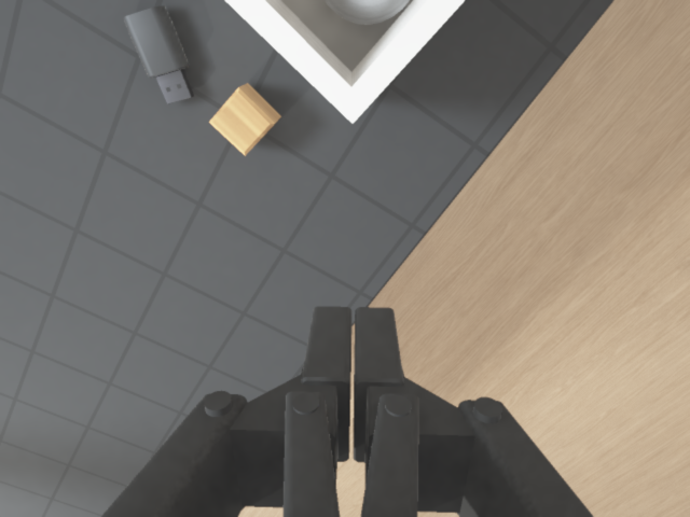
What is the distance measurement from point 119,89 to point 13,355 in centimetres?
19.5

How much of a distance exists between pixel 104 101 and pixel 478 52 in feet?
0.569

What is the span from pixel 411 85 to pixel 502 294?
1.170 metres

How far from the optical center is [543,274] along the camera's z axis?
1.224 m

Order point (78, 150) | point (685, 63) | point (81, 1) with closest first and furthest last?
point (81, 1) → point (78, 150) → point (685, 63)

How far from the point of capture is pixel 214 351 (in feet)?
0.880

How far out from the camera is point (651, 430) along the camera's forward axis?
59.96 inches

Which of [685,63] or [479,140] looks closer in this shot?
[479,140]

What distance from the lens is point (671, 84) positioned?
3.218ft

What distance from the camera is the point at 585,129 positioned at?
3.384 feet

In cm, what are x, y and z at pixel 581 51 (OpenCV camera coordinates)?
(53.5, -47.0, 95.1)

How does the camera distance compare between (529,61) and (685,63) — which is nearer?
(529,61)

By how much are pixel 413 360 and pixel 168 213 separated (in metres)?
1.256

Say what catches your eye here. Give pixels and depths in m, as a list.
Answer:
- plug (161, 52): 0.179 m
- cube (245, 119): 0.181 m

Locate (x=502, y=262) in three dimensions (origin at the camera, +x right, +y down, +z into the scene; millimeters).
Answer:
(454, 11, 1208)

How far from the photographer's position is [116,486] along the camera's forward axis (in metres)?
0.335

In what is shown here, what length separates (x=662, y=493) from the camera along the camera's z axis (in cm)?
169.4

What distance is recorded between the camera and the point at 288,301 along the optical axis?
0.249 m
